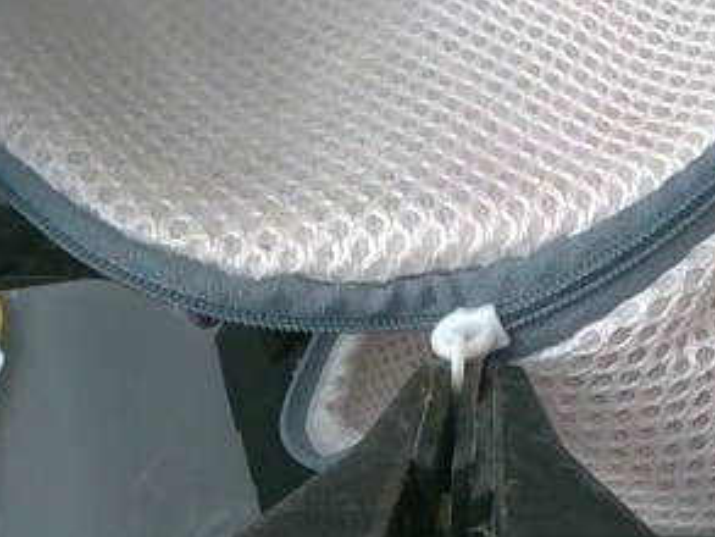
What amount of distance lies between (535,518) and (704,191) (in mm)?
73

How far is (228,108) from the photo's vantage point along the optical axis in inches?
6.52

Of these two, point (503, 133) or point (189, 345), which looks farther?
point (189, 345)

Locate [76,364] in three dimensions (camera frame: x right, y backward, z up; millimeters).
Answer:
(-182, -737, -64)

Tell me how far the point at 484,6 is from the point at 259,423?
1.254ft

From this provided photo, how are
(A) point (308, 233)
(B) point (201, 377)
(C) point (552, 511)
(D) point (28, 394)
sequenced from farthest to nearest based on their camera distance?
(D) point (28, 394), (B) point (201, 377), (A) point (308, 233), (C) point (552, 511)

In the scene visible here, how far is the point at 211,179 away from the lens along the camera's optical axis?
155 millimetres

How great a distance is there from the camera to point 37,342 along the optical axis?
0.808 metres

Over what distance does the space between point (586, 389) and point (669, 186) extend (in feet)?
0.102

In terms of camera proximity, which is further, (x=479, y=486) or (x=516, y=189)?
(x=516, y=189)

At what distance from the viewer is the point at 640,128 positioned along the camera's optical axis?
15.2cm

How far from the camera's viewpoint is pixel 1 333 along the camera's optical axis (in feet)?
2.819

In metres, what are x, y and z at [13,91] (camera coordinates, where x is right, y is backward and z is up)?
(-0.050, -0.165, 0.026)

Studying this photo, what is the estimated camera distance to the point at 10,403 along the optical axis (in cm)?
82.1

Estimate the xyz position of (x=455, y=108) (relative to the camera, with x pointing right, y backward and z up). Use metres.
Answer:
(0.015, -0.162, 0.024)

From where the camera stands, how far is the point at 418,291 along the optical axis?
144 mm

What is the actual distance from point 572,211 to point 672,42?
0.037m

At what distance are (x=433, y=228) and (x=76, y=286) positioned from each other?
657 millimetres

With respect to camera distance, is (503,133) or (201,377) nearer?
(503,133)

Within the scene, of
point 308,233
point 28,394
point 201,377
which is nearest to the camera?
point 308,233

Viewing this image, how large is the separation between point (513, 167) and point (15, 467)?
703 millimetres

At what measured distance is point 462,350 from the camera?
0.140 meters

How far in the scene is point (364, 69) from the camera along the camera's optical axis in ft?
0.552
